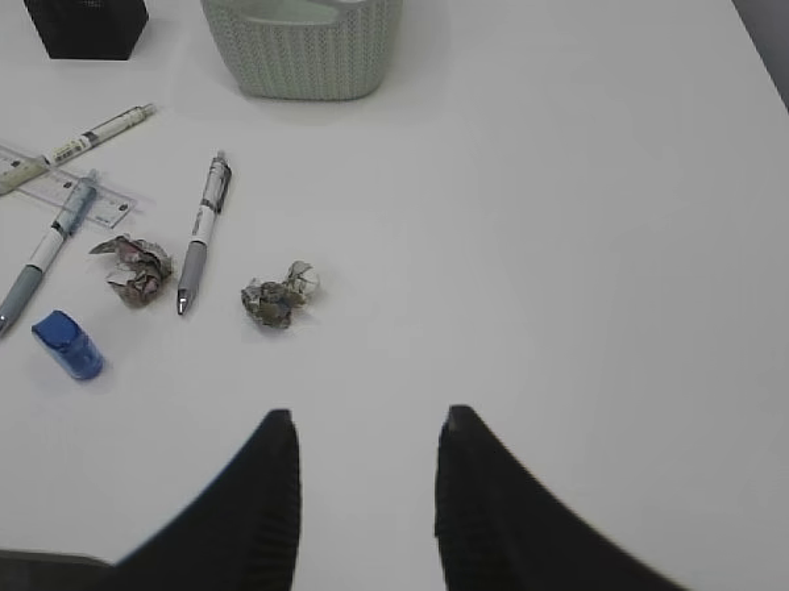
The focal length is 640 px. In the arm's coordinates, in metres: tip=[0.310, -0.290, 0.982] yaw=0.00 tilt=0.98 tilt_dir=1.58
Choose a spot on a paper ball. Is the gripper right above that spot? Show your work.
Paper ball: at (282, 296)
Spot straight below the gripper: (362, 590)
Offset right in the picture: about -0.048 m
Offset up in the picture: about 0.162 m
Picture right, in the arm's axes = (cos(yaw), sin(yaw)) = (cos(0.00), sin(0.00)) = (1.000, 0.000)
Picture up, in the arm's axes = (-sin(yaw), cos(yaw)) = (0.000, 1.000)
Move = offset right * picture right + offset up * picture up = -0.048 * (1.000, 0.000) + 0.162 * (0.000, 1.000) = (-0.048, 0.162) m
New position = tip + move = (0.310, -0.290) + (-0.048, 0.162) = (0.262, -0.128) m
Distance to move = sqrt((-0.048)^2 + 0.162^2) = 0.169 m
Lined up (within 0.02 m)? 0.169 >= 0.02, so no
